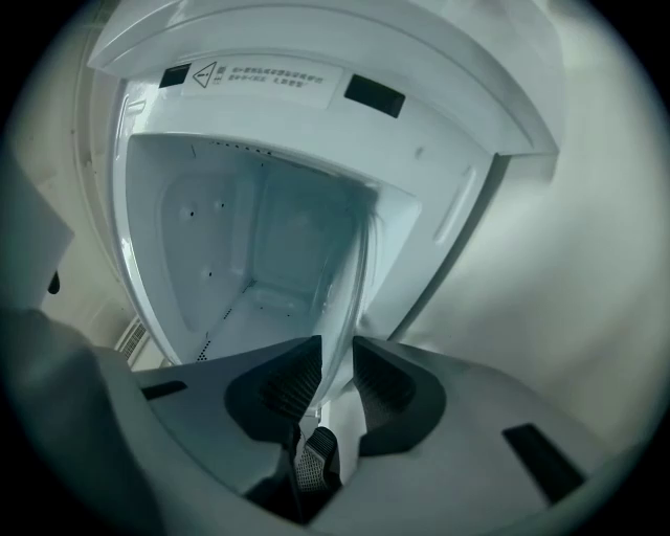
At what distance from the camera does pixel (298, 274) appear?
around 14.6 in
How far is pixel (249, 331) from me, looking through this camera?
around 10.7 in
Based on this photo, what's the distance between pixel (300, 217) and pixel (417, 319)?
around 10.9 in
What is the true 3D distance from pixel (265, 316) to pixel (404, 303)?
around 12.4 in
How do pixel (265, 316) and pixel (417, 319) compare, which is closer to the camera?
pixel (417, 319)
